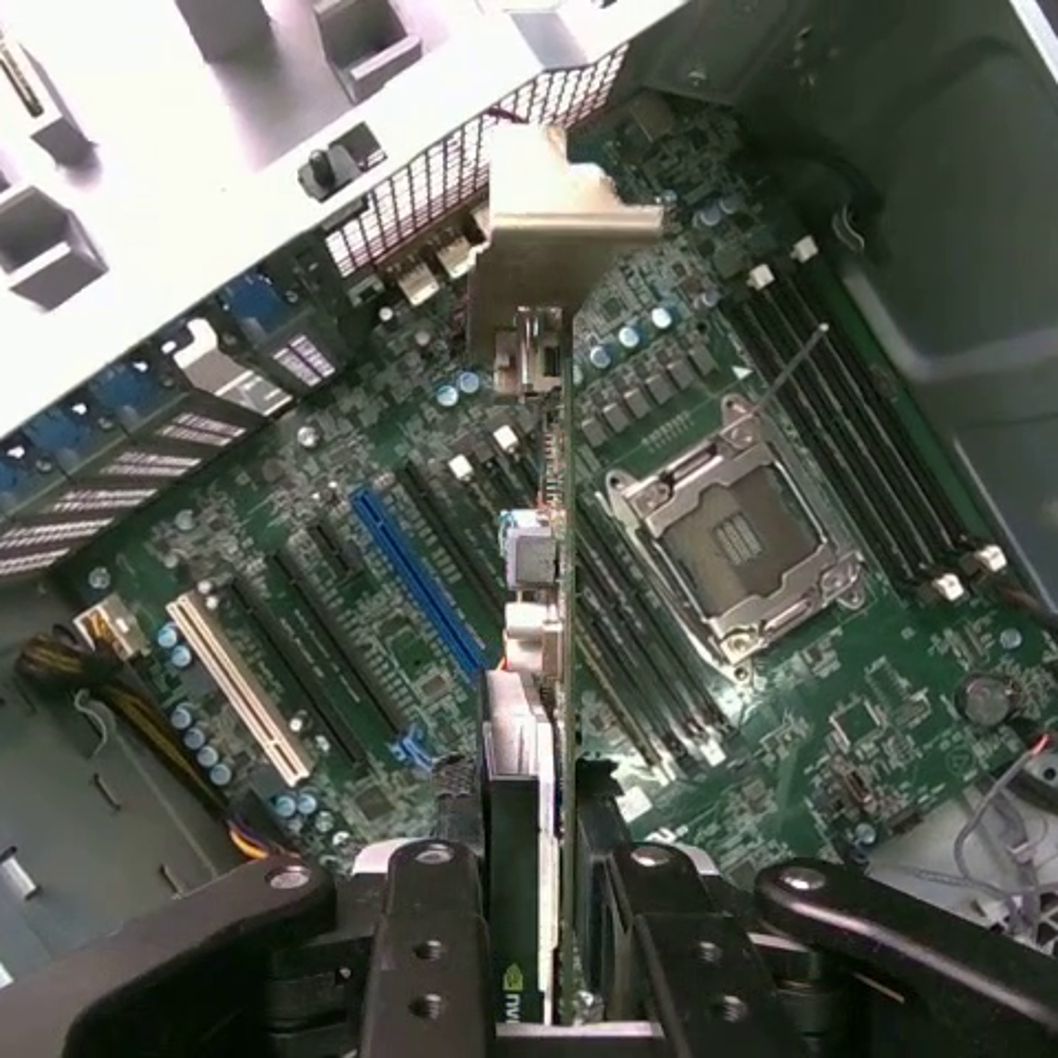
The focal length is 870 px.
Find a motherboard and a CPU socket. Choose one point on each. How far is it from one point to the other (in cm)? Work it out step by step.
Motherboard: at (801, 677), depth ≈ 35.4 cm
CPU socket: at (743, 541), depth ≈ 34.8 cm
Gap across the image ≈ 6.2 cm
Depth gap = 35.4 - 34.8 = 0.6 cm
Straight-line distance = sqrt(gap across the image^2 + depth gap^2) = sqrt(6.2^2 + 0.6^2) = 6.2 cm
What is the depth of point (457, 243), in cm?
32.5
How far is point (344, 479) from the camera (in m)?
0.344
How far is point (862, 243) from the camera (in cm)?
32.3
